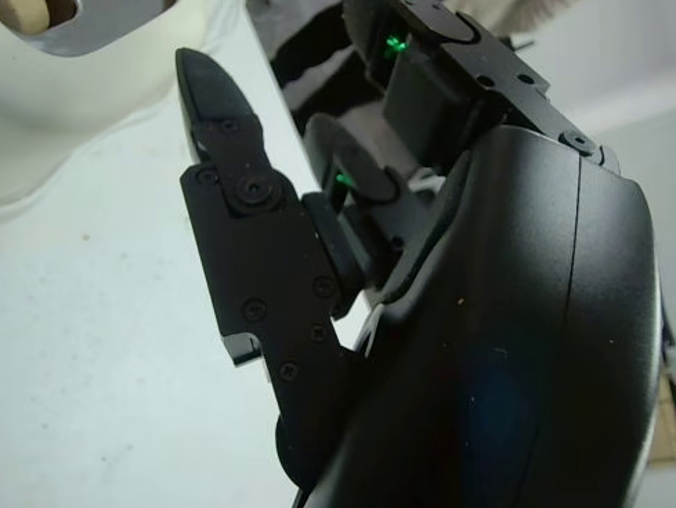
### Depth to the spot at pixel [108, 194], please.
About 299 mm.

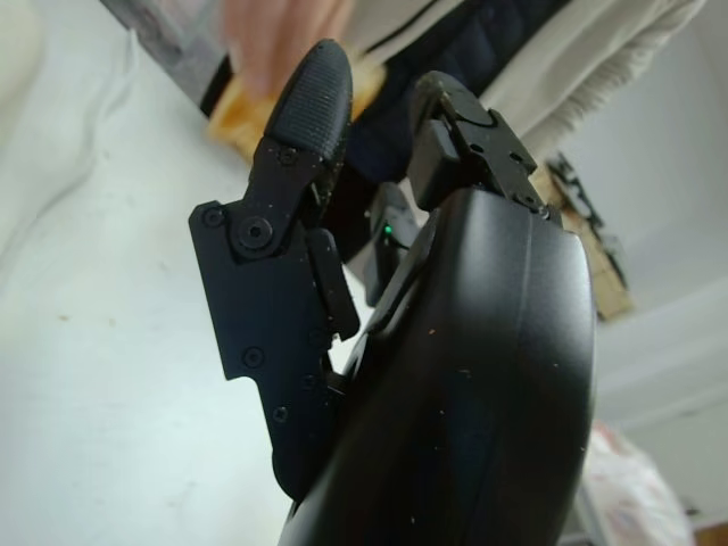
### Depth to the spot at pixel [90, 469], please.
About 188 mm.

